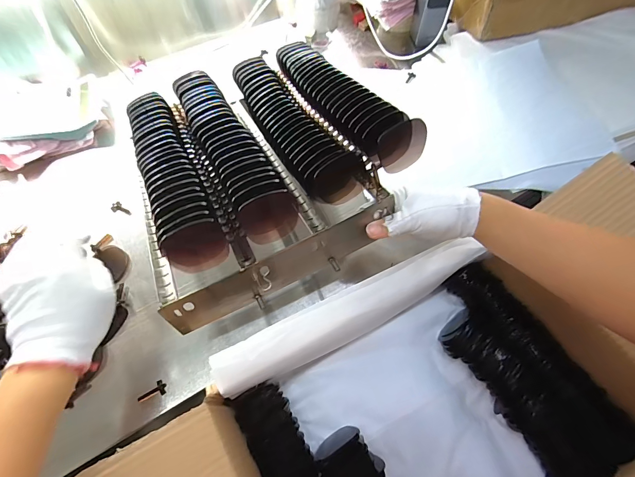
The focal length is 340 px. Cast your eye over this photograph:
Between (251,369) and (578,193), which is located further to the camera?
(578,193)

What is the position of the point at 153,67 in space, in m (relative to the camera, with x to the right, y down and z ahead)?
(-0.320, -0.334, 0.655)

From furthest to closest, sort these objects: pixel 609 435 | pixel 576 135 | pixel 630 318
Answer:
pixel 576 135, pixel 609 435, pixel 630 318

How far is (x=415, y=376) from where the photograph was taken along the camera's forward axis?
45.4 centimetres

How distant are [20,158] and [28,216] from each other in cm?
9.2

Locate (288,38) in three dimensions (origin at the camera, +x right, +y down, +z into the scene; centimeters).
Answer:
(-5.9, -40.9, 68.6)

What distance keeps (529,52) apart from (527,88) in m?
0.104

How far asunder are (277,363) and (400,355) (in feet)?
0.639

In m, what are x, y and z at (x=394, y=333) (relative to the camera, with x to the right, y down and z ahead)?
(0.109, 0.135, 0.477)

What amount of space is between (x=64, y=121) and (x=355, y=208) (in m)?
0.524

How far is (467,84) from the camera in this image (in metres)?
0.603

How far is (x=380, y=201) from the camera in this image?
13.61 inches

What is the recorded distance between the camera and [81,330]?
29.2cm

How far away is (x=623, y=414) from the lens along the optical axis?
1.280 ft

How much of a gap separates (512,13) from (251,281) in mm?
696

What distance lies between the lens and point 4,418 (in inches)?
9.31

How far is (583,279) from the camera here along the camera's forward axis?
0.975 feet

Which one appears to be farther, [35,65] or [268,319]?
[35,65]

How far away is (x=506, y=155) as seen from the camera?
526 millimetres

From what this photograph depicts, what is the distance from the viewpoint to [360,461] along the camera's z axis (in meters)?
0.380

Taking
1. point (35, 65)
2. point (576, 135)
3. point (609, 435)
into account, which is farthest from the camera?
point (35, 65)

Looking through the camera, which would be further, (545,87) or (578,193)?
(545,87)

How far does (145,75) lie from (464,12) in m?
0.636
